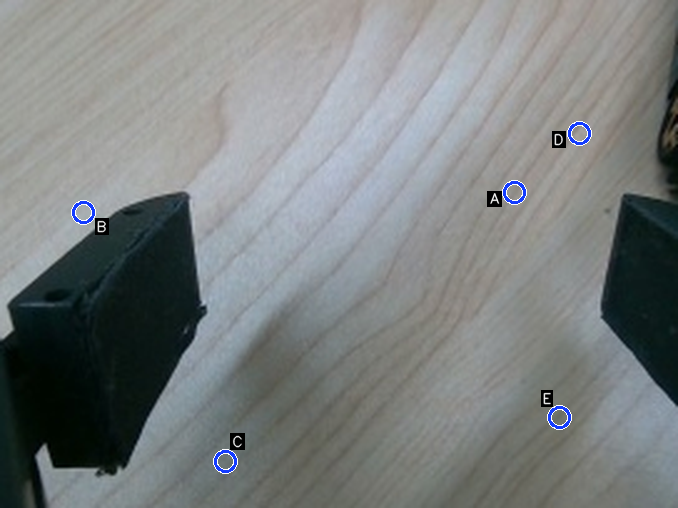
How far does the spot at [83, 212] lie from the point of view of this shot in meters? 0.133
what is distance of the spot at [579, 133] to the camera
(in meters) 0.126
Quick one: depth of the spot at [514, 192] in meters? 0.122
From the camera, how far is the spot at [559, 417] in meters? 0.105
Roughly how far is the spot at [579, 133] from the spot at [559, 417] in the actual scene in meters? 0.066
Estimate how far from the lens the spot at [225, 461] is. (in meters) 0.110
